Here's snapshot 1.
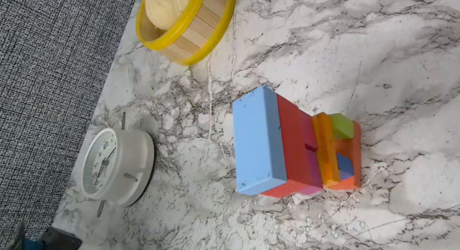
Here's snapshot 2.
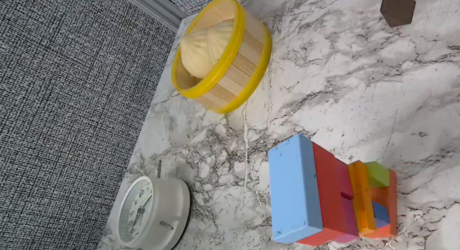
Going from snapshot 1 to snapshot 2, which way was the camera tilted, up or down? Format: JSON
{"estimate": "up"}

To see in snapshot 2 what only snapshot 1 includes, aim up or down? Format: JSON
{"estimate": "down"}

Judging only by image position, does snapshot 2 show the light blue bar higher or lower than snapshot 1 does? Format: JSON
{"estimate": "lower"}

